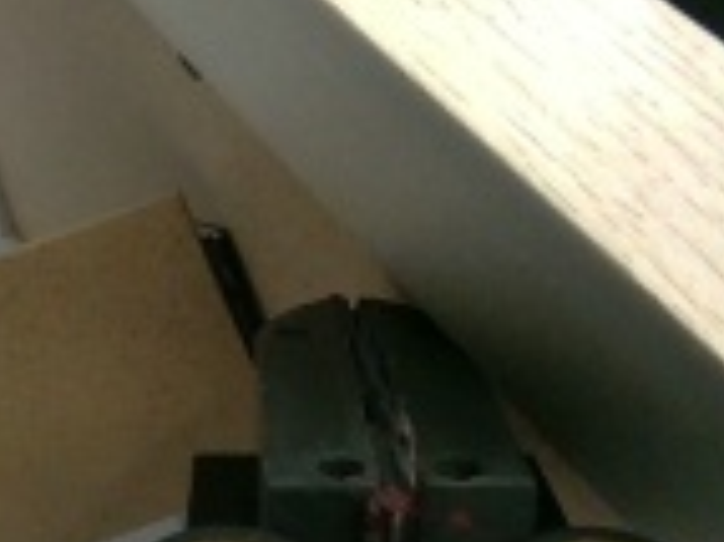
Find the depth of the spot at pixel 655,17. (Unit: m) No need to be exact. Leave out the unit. 0.09
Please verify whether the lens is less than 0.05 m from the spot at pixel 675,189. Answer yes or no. No
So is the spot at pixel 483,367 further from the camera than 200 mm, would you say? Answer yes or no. No
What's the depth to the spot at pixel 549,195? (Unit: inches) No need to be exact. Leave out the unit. 4
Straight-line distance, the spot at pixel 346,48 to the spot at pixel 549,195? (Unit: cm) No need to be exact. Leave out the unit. 2
